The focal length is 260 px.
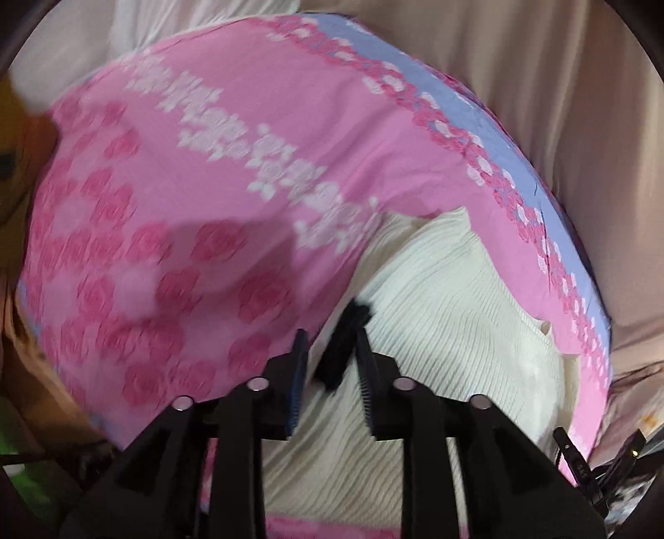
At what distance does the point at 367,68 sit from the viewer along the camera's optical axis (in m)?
0.294

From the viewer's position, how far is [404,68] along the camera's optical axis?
0.338 m

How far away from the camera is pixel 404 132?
0.264 m

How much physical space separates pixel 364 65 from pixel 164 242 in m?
0.366

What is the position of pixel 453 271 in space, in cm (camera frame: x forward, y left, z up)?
(19.0, -9.9, -0.1)

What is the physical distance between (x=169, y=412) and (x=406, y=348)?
0.431 ft

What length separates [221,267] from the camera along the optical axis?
0.511ft

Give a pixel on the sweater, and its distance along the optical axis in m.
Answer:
(452,314), 0.174 m

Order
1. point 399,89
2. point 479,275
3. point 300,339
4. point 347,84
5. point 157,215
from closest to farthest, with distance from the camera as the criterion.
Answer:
1. point 300,339
2. point 157,215
3. point 479,275
4. point 347,84
5. point 399,89

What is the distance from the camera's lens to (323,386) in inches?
5.13

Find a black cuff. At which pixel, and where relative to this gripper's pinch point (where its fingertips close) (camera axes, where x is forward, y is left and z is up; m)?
(346, 343), offset (0.002, -0.009, -0.005)

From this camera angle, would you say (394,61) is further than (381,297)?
Yes

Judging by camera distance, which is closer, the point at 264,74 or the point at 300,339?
the point at 300,339

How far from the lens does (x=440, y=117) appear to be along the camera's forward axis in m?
0.316

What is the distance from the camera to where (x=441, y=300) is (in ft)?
0.573

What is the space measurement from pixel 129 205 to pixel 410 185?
9.85 inches

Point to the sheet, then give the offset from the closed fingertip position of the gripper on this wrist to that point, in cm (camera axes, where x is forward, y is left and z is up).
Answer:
(215, 166), offset (4.4, 9.1, 11.7)

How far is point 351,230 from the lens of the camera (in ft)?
0.647

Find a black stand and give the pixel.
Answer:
(581, 460)

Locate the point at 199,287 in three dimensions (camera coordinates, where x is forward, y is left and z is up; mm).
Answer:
(147, 83, -11)

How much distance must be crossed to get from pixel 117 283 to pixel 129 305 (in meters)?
0.018
